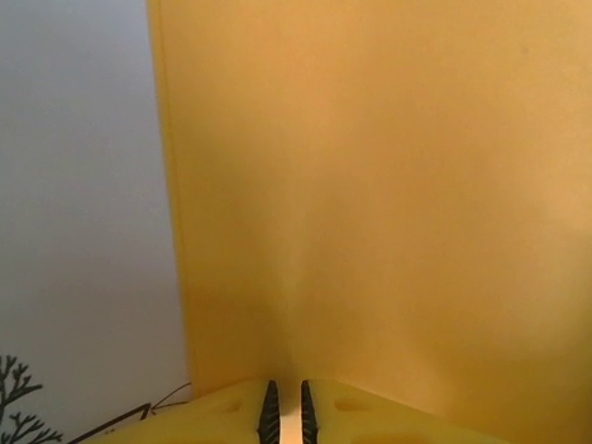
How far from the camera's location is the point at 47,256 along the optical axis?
6.5 centimetres

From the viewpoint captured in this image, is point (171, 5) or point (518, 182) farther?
point (518, 182)

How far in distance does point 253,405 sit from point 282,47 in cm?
5.6

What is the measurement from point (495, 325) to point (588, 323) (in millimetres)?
18

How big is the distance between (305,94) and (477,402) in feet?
0.242

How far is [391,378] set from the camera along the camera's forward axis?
3.99 inches

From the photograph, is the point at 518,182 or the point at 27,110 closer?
the point at 27,110

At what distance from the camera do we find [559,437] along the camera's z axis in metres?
0.107

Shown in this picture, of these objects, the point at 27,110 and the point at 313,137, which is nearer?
the point at 27,110

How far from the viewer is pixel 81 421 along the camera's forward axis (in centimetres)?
7.3

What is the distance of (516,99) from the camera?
3.38 inches

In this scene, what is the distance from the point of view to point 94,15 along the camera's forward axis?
0.061 metres

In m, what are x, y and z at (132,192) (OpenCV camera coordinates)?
(-0.023, -0.004, 0.069)

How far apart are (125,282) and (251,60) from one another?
38mm

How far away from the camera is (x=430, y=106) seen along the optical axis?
8.7 centimetres

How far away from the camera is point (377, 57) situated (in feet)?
0.271

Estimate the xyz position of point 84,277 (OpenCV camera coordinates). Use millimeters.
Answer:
(-30, 8, 68)

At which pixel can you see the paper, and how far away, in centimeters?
(401,195), 9.1 centimeters
